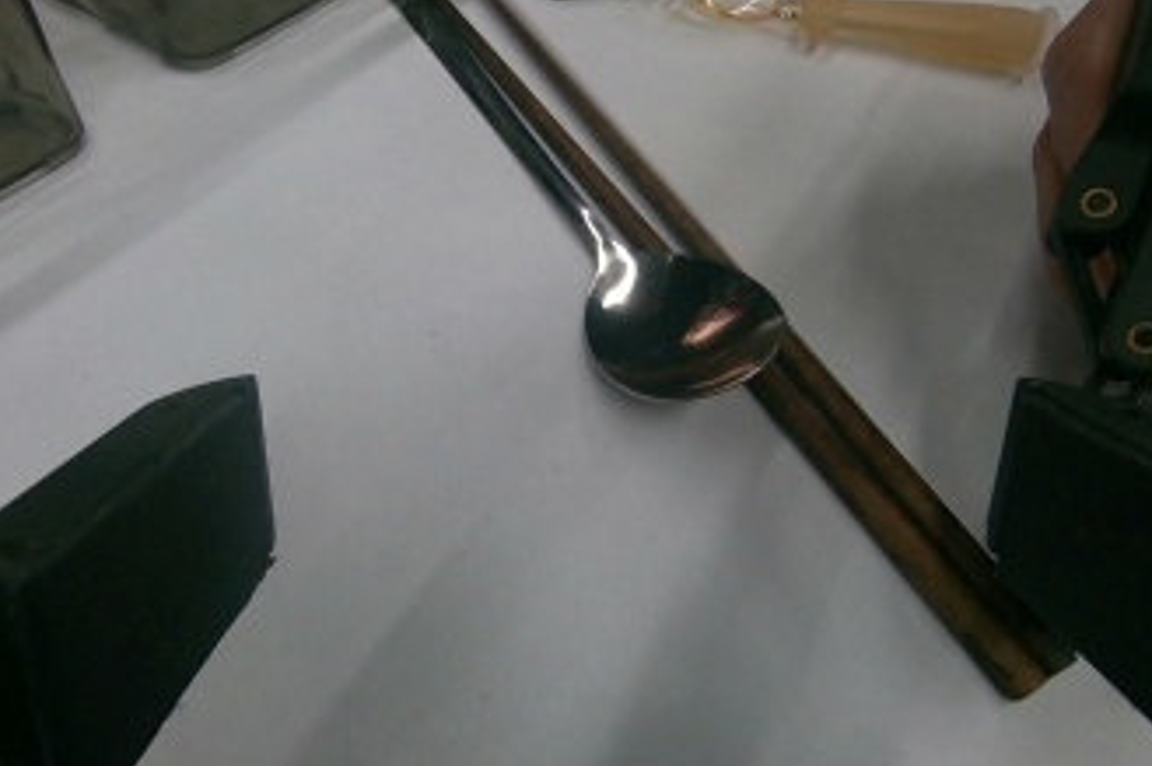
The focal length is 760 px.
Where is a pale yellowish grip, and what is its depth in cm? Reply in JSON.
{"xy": [978, 36], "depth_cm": 23.9}
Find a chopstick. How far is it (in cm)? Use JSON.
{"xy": [940, 557], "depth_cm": 14.2}
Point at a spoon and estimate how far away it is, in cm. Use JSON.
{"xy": [688, 327], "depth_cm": 15.4}
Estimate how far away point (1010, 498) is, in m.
0.08
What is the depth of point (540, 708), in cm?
12.0
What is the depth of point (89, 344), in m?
0.15
